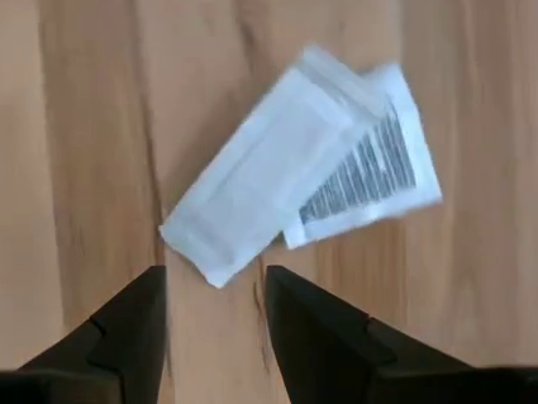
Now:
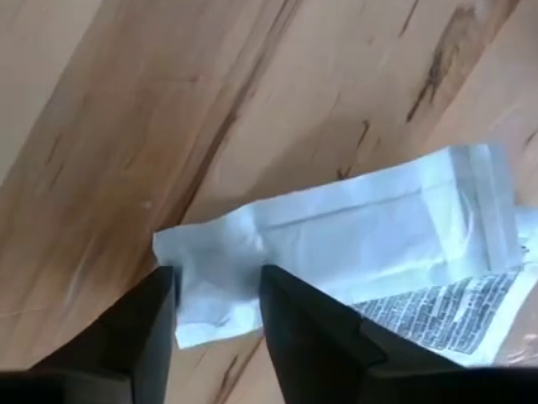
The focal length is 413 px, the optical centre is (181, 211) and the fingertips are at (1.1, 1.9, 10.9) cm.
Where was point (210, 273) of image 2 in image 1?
[203, 232]
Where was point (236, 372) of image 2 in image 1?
[260, 293]
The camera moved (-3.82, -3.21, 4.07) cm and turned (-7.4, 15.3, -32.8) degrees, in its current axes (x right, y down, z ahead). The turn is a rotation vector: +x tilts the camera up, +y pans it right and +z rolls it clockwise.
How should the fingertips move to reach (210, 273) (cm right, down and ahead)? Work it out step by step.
In image 1: (203, 232)
Lens distortion: small
With the camera's turn undone = (203, 232) rotated by (7.4, -15.3, 32.8) degrees = (97, 158)
Parallax in y = 158 − 273 = -115 px
Pixels from centre = 158 − 211 = -53 px
Depth = (focal length × move down − pixels from centre × move ahead) / parallax = (413 × (-3.21) − (-53) × 4.07) / (-115) = (-1325.73 − (-215.71)) / (-115) = -1110.02 / (-115) = 9.7 cm
Right of the camera = (x − centre x) × depth / focal length = (210 − 181) × 9.7 / 413 = 0.7 cm
Down from the camera = (y − centre y) × depth / focal length = (273 − 211) × 9.7 / 413 = 1.5 cm
Offset = (right, down, depth) − fingertips = (0.7, 1.5, 9.7) − (1.1, 1.9, 10.9) = (-0.4, -0.4, -1.2) cm
If I closed now, would that point be between the fingertips? yes
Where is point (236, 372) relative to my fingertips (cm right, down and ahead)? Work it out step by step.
In image 1: (260, 293)
Lens distortion: small
With the camera's turn undone = (260, 293) rotated by (7.4, -15.3, 32.8) degrees = (113, 239)
Parallax in y = 239 − 372 = -133 px
Pixels from centre = 239 − 211 = 28 px
Depth = (focal length × move down − pixels from centre × move ahead) / parallax = (413 × (-3.21) − 28 × 4.07) / (-133) = (-1325.73 − 113.96) / (-133) = -1439.69 / (-133) = 10.8 cm
Right of the camera = (x − centre x) × depth / focal length = (236 − 181) × 10.8 / 413 = 1.4 cm
Down from the camera = (y − centre y) × depth / focal length = (372 − 211) × 10.8 / 413 = 4.2 cm
Offset = (right, down, depth) − fingertips = (1.4, 4.2, 10.8) − (1.1, 1.9, 10.9) = (0.3, 2.3, -0.1) cm
If I closed now, would that point be between the fingertips? no
